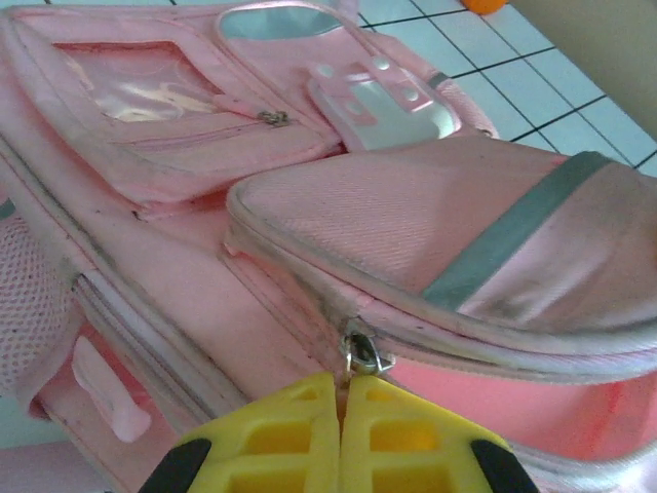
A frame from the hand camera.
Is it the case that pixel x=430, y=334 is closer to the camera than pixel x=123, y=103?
yes
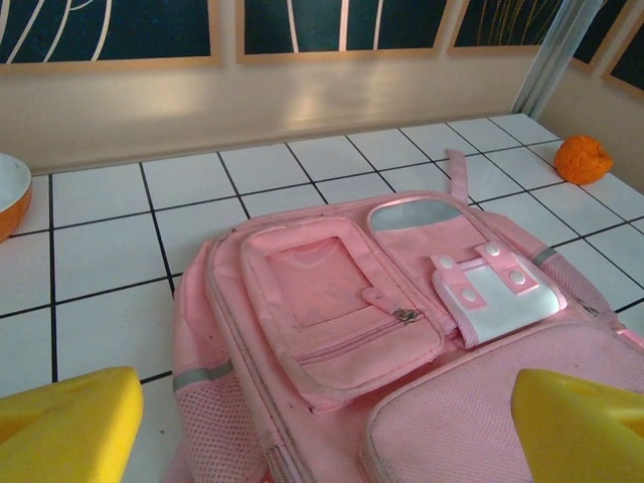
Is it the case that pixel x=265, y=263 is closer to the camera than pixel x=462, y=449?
no
